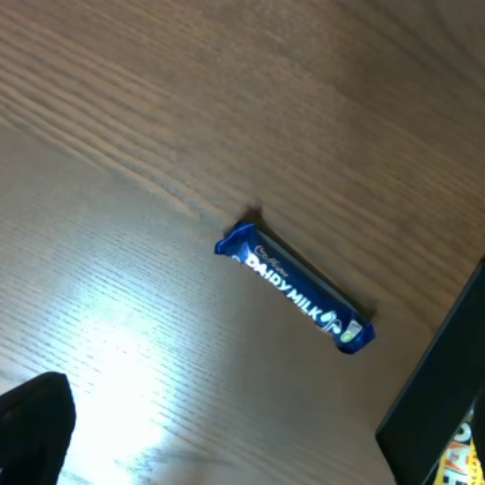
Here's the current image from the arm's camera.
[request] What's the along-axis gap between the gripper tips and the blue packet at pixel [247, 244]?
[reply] about 228 millimeters
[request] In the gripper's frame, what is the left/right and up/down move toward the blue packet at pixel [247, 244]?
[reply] left by 17 millimeters / down by 75 millimeters
